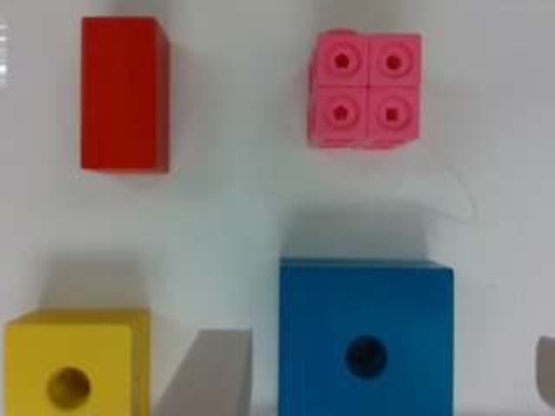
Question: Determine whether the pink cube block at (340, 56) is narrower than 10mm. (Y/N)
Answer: N

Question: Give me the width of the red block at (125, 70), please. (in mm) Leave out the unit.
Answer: 34

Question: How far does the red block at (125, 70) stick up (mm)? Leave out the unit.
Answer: 28

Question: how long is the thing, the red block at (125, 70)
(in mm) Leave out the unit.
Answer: 60

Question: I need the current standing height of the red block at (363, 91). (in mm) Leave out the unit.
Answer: 39

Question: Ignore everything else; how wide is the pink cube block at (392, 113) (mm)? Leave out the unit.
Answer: 19

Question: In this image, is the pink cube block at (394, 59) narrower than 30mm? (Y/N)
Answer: Y

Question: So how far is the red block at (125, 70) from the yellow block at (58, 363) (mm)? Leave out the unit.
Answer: 117

